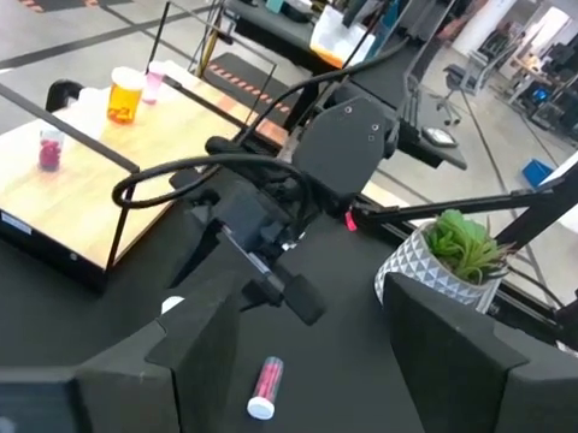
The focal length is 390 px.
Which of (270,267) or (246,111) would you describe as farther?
(246,111)

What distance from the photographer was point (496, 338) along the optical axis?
6.8 centimetres

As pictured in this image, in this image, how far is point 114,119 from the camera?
1.828ft

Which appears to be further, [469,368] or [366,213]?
[366,213]

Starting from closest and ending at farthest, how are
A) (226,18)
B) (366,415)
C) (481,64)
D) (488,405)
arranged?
1. (488,405)
2. (366,415)
3. (226,18)
4. (481,64)

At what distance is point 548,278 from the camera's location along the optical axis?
9.483 ft

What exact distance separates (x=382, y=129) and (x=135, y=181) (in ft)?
0.644

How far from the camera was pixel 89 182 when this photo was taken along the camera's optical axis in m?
0.456

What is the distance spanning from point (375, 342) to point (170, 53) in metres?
2.687

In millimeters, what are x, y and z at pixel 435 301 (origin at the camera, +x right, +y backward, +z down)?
(32, -85, 18)

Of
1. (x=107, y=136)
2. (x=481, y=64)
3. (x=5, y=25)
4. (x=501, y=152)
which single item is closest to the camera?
(x=107, y=136)

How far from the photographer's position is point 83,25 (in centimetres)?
242.3

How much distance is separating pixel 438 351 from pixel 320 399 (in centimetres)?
41.6

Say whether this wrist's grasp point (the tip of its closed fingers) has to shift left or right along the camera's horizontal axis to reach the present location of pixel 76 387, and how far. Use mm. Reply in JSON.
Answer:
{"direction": "left", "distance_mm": 26}

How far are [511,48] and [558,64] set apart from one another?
1.837 ft

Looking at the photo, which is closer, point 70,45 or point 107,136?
point 107,136

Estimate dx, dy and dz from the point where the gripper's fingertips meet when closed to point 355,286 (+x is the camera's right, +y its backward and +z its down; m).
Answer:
(0.098, -0.509, 0.091)

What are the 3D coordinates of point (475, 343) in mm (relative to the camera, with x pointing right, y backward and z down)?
(32, -66, 22)

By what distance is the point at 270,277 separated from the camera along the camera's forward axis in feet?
1.105

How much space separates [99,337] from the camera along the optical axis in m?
0.381

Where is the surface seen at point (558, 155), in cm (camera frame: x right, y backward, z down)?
(331.9, -487.3, -75.1)

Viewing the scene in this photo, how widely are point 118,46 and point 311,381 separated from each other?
262.0cm

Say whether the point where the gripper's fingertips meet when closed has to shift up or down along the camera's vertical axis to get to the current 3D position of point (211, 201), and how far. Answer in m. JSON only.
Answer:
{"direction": "up", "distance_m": 0.034}

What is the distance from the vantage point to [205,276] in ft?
1.632

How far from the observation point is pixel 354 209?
75.7 centimetres

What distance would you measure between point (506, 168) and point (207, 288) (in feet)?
15.729

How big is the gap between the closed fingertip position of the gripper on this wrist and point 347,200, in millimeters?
200
